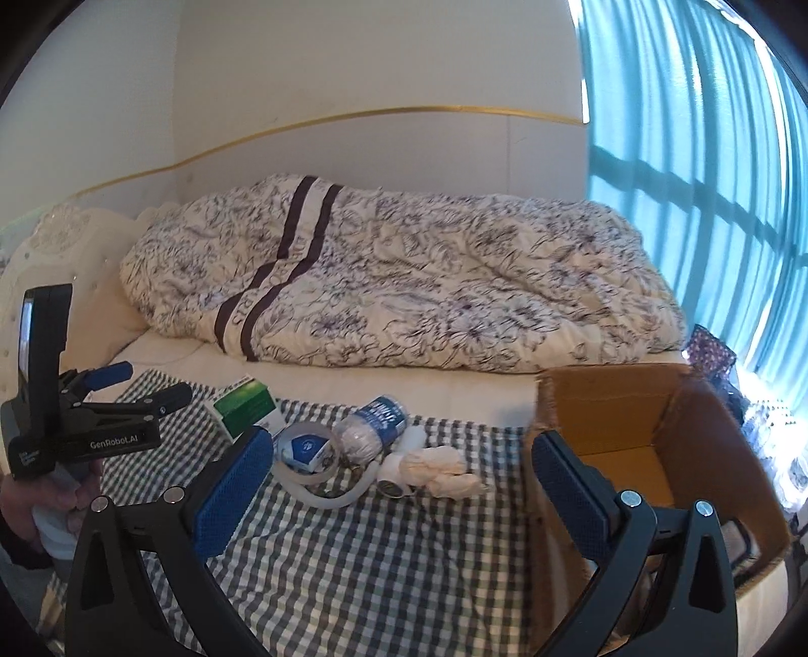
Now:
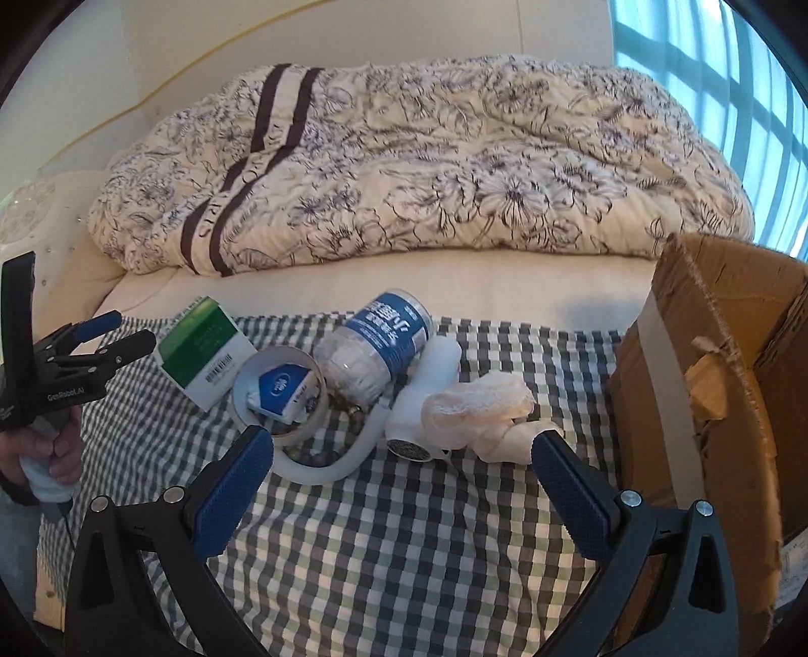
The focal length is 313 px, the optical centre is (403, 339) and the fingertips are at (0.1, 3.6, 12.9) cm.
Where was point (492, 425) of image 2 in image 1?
[440, 473]
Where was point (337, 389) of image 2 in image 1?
[345, 453]
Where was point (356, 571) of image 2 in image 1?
[351, 561]
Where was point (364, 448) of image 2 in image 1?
[361, 488]
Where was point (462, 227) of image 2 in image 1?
[435, 354]
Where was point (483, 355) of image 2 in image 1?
[440, 439]
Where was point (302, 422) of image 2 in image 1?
[319, 471]
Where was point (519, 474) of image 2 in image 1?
[456, 507]
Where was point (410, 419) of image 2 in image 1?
[391, 469]
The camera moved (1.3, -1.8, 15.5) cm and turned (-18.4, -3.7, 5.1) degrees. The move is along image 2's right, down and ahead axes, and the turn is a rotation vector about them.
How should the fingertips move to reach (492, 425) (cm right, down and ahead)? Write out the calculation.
Same point in image 1: (440, 473)
Lens distortion: too large to triangulate
Depth: about 17.3 cm
Right of the camera: about 5.2 cm
Down from the camera: about 5.0 cm
From the fingertips = (right, down, depth) - fingertips = (5.2, 5.0, 17.3) - (0.1, 3.6, 12.9) = (5.1, 1.4, 4.4) cm
Between the fingers? no
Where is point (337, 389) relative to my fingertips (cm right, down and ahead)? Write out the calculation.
Same point in image 1: (345, 453)
Lens distortion: too large to triangulate
Depth: about 23.5 cm
Right of the camera: about -5.1 cm
Down from the camera: about 3.8 cm
From the fingertips = (right, down, depth) - fingertips = (-5.1, 3.8, 23.5) - (0.1, 3.6, 12.9) = (-5.2, 0.2, 10.6) cm
Between the fingers? no
